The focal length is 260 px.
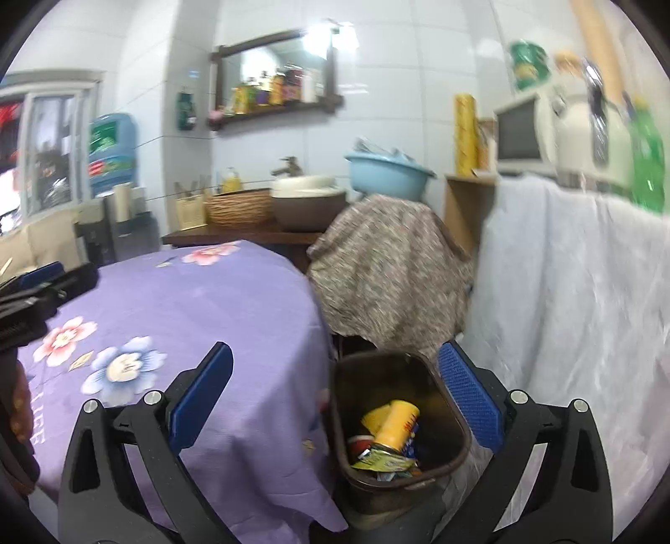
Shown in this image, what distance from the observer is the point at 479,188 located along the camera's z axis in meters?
1.073

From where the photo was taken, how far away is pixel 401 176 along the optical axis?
808mm

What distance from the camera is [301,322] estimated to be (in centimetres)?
35.0

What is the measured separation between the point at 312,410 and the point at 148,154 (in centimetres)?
132.2

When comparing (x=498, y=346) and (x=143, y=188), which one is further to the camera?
(x=143, y=188)

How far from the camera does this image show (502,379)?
0.405 m

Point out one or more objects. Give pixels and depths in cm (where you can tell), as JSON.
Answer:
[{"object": "dark brown trash bin", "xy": [444, 460]}, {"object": "purple floral table", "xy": [201, 301], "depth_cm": 40.1}, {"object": "yellow-green wrapper", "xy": [385, 463], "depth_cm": 38.2}, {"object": "yellow can", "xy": [398, 423], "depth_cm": 46.0}]

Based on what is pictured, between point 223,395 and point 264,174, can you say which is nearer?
point 223,395

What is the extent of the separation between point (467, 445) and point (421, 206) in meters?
0.699

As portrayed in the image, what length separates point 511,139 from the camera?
1.907 ft

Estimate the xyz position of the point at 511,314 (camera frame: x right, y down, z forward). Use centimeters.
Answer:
(34.1, 8.4, 41.0)

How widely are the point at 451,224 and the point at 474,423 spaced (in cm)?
124.4

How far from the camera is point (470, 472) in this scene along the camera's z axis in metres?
0.408

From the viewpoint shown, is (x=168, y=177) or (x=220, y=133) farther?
(x=220, y=133)

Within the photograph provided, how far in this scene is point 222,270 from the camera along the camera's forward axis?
518 millimetres

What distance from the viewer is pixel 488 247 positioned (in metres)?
0.532

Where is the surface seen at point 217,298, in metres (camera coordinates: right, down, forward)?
(-0.204, 0.048, 0.411)

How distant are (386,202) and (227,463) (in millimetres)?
777
